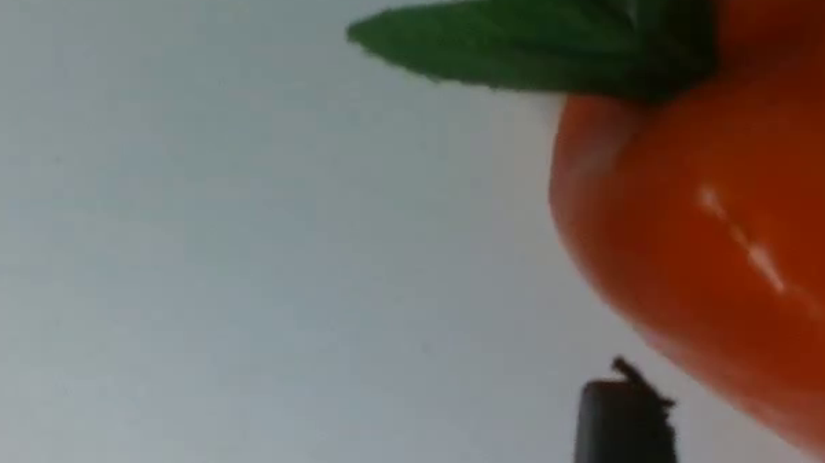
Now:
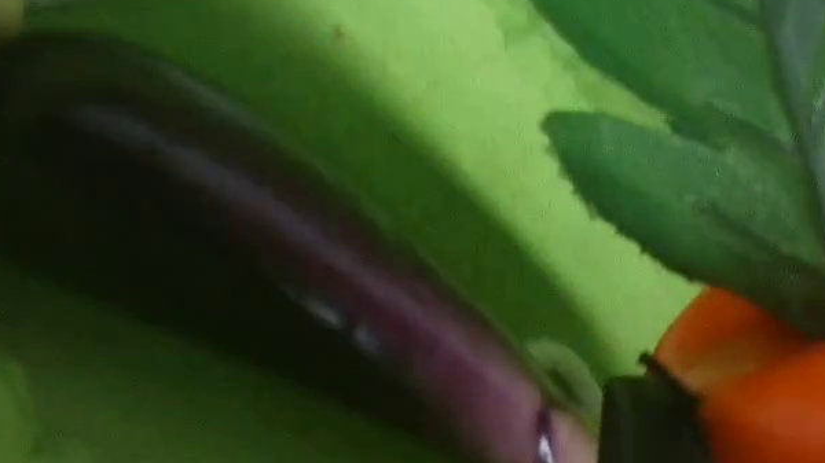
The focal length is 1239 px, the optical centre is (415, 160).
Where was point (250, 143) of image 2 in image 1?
out of view
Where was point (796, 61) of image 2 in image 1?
moved
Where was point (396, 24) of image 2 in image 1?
out of view
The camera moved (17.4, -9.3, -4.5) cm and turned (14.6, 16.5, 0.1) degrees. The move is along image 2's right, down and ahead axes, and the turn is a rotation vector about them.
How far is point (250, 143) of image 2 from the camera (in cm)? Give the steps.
Same point in image 1: out of view, so can't triangulate
Depth by eye: about 21.5 cm
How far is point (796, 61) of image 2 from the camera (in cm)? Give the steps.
Same point in image 1: it moved, so can't triangulate
Depth by eye: about 11.6 cm
